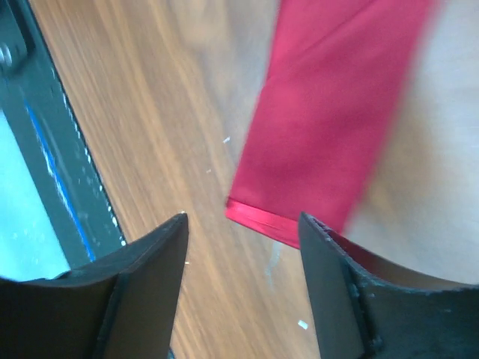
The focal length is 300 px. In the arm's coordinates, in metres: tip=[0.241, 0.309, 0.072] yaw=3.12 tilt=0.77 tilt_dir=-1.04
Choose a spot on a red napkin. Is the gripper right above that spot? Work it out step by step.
Red napkin: at (341, 52)
Spot straight below the gripper: (275, 196)
Gap right in the picture ≈ 0.035 m
Gap up in the picture ≈ 0.083 m
Picture right, in the arm's axes = (cos(yaw), sin(yaw)) = (cos(3.12), sin(3.12)) = (-1.000, 0.022)
Picture up, in the arm's axes = (-sin(yaw), cos(yaw)) = (-0.022, -1.000)
Move = gap right × picture right + gap up × picture up = 0.035 × (-1.000, 0.022) + 0.083 × (-0.022, -1.000) = (-0.037, -0.082) m
New position = tip + move = (0.241, 0.309) + (-0.037, -0.082) = (0.204, 0.227) m
Distance to move = √((-0.037)² + (-0.082)²) = 0.090 m
Lined up (within 0.02 m)? 0.090 ≥ 0.02, so no
